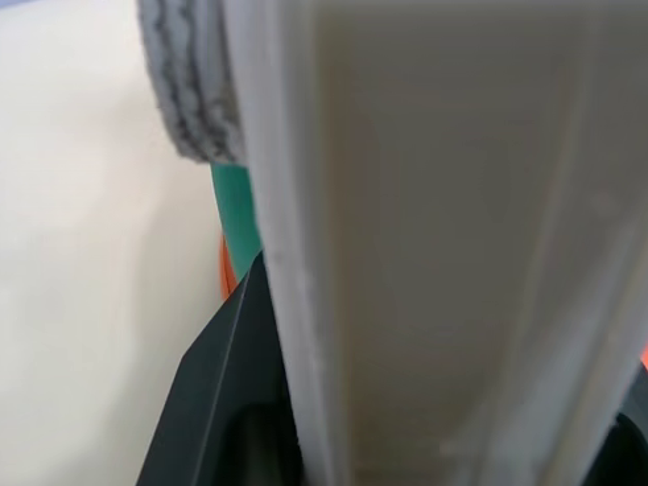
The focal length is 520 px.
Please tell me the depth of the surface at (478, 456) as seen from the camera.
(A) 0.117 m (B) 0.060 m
B
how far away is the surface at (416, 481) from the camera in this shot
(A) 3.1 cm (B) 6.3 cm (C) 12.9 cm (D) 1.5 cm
B
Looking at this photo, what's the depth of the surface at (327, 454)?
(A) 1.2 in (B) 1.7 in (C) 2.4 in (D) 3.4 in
C
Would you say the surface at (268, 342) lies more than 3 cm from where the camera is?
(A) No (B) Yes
B
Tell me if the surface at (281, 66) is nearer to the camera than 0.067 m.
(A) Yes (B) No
A
